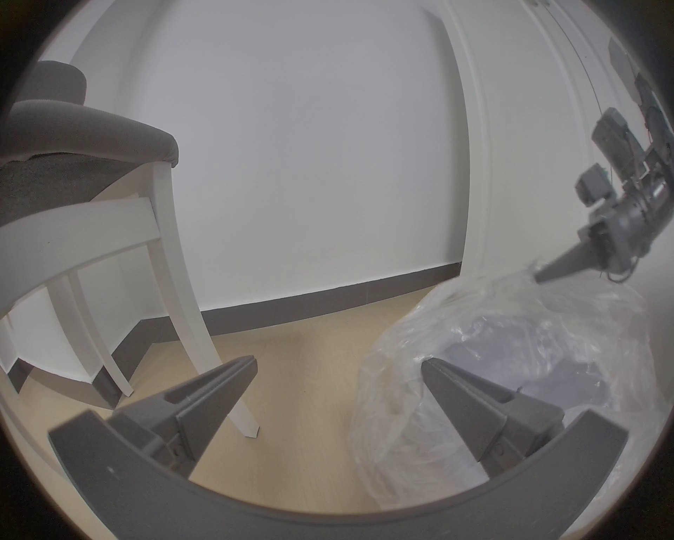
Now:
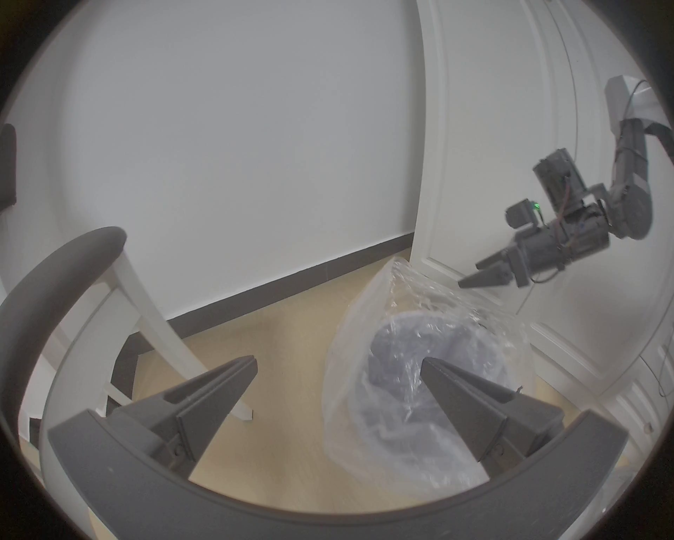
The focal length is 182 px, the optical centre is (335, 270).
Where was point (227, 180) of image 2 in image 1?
[280, 183]
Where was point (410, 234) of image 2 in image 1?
[457, 263]
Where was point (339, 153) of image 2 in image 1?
[387, 172]
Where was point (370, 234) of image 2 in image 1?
[415, 258]
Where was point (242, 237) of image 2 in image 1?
[286, 241]
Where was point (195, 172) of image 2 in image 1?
[251, 170]
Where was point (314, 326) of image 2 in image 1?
[349, 345]
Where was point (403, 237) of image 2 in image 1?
[450, 266]
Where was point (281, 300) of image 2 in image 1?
[315, 316]
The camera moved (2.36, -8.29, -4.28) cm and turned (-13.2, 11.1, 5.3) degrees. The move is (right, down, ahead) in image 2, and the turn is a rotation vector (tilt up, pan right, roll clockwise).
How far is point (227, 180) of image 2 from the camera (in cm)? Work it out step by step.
Match in image 1: (280, 183)
Lens distortion: too large to triangulate
Depth ≈ 39.7 cm
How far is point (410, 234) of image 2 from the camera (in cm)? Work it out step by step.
Match in image 1: (457, 263)
Lens distortion: too large to triangulate
Depth ≈ 92.7 cm
